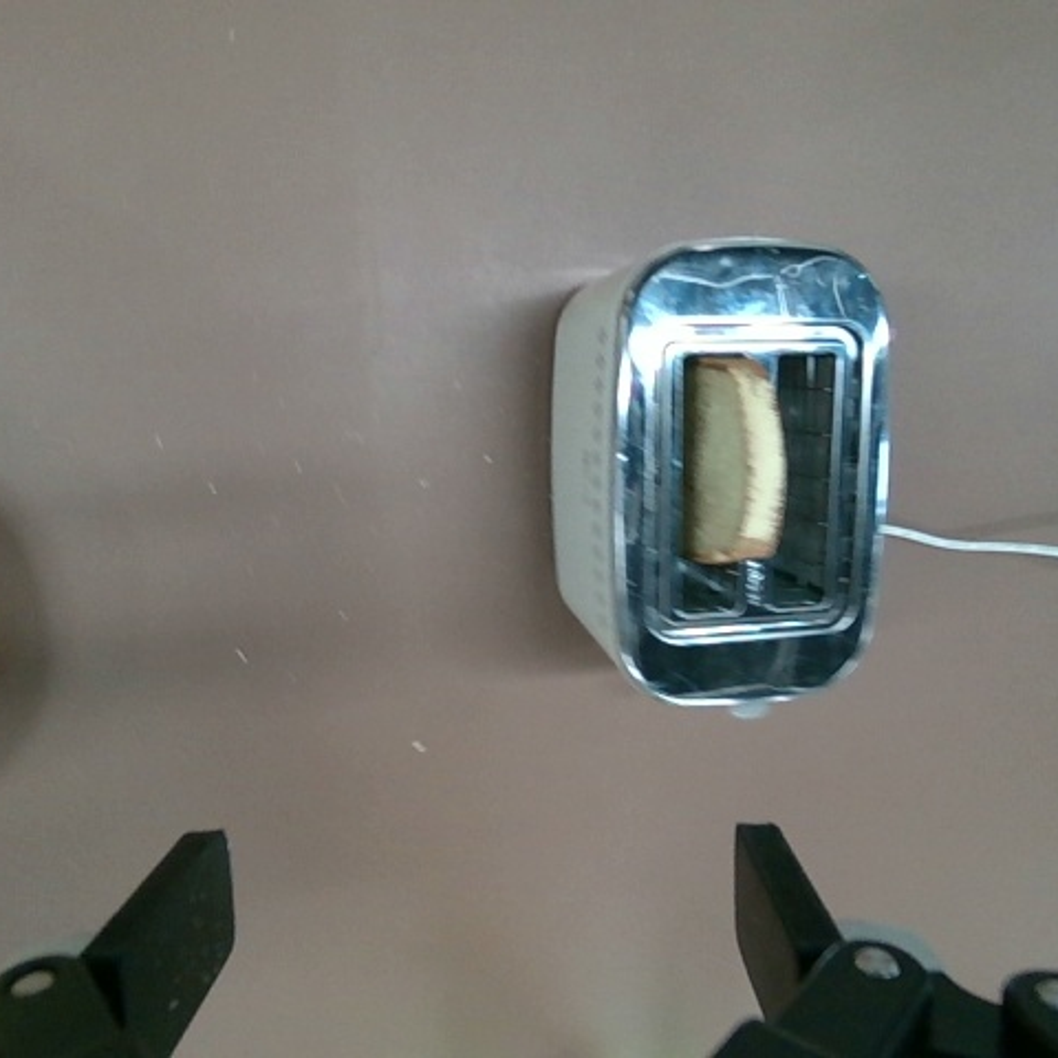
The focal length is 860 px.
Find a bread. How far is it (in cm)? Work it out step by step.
Position in the image: (735, 461)
Edge pixels: (735, 358), (735, 563)
Span in pixels = 563 − 358 = 205 px
True span ≈ 10.3 cm
Distance from the camera = focal length × true span ÷ span in pixels = 860 × 10.3 ÷ 205 = 43.2 cm
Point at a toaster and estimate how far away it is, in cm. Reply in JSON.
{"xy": [591, 472], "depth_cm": 48.4}
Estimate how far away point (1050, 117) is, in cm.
63.6
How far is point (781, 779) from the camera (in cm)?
68.9
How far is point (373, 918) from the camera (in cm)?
64.2
